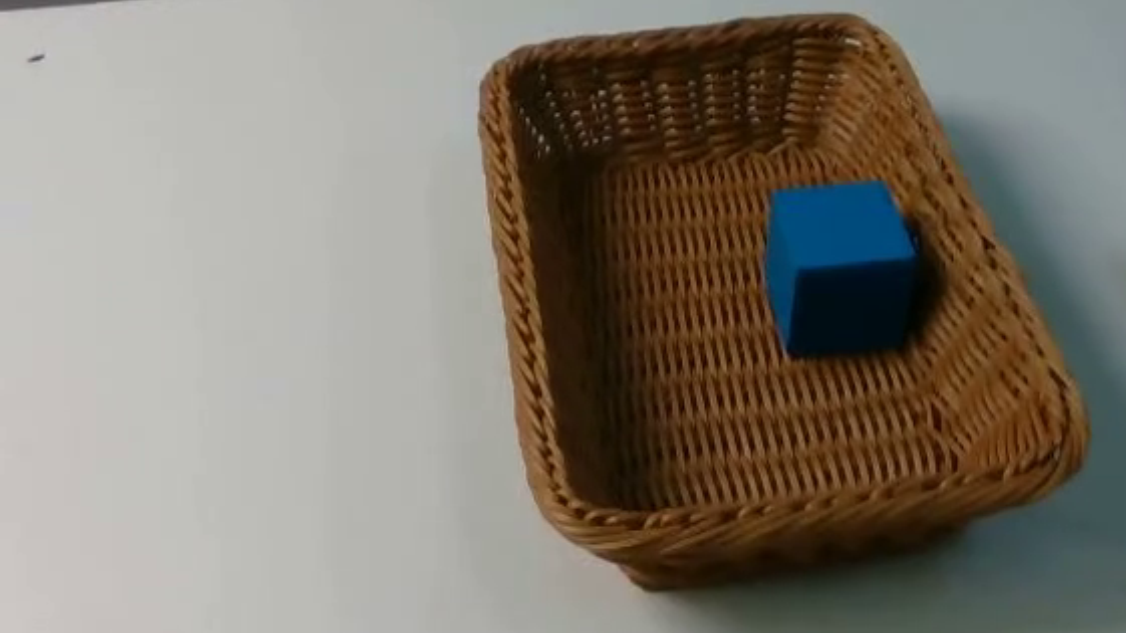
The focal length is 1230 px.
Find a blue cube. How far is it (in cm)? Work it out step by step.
Pixel: (841, 266)
Edges: (838, 186), (847, 355)
Size in the image = sqrt((847 - 838)^2 + (355 - 186)^2) = 169 px
Real size ≈ 7.1 cm
Distance from the camera = focal length * real size / size in the image = 1230 * 7.1 / 169 = 51.7 cm
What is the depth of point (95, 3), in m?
0.796
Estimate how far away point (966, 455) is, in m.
0.485
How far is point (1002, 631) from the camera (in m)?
0.457
